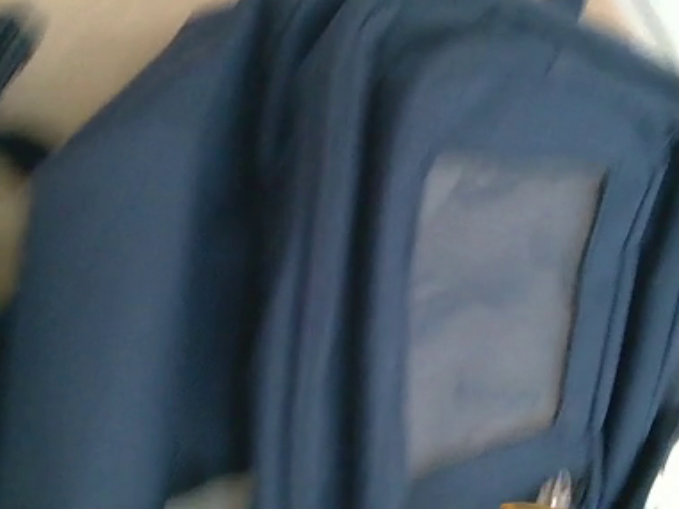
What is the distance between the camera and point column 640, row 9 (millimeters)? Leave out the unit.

437

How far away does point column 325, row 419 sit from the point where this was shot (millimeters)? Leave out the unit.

161

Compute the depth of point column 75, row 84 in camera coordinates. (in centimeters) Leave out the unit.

18

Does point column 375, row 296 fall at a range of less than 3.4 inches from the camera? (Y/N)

N

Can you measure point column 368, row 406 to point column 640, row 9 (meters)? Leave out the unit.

0.37

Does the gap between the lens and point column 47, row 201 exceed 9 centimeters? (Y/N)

Y

